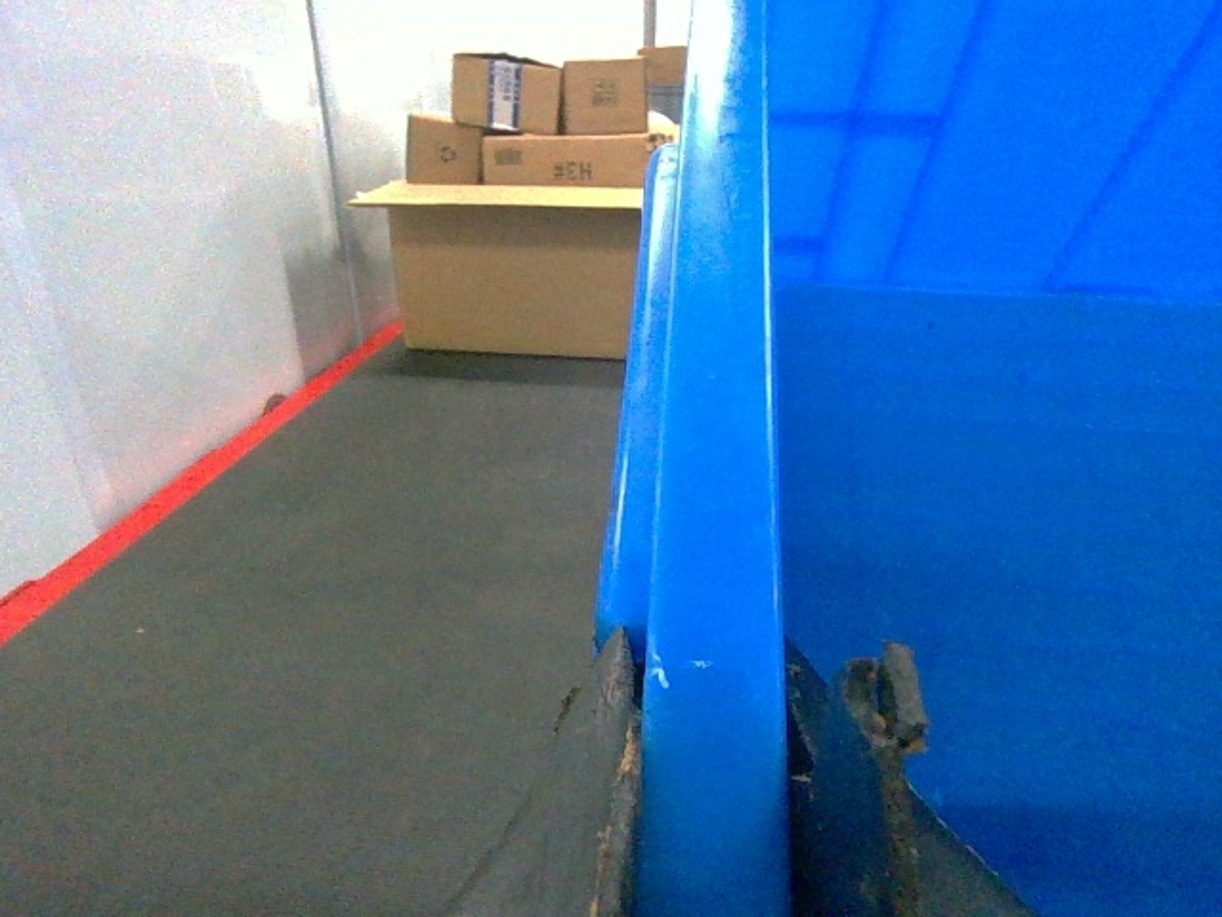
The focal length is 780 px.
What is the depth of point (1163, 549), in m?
0.259
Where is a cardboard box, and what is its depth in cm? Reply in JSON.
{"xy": [604, 90], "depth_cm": 102.8}
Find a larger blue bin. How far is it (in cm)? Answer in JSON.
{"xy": [957, 325], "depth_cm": 29.4}
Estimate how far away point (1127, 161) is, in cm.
26.1
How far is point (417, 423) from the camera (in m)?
0.968
